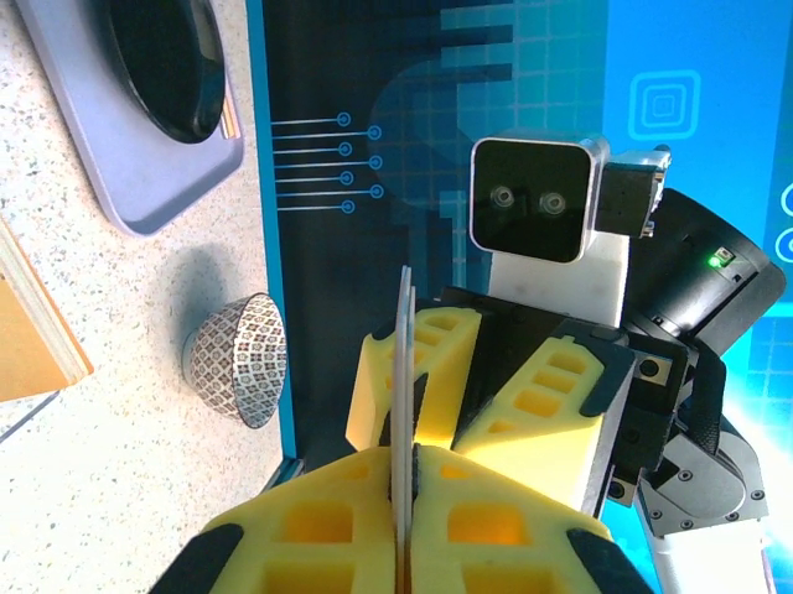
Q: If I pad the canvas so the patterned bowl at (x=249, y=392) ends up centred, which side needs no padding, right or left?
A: Right.
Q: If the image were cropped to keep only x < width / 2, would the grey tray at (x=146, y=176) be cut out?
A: No.
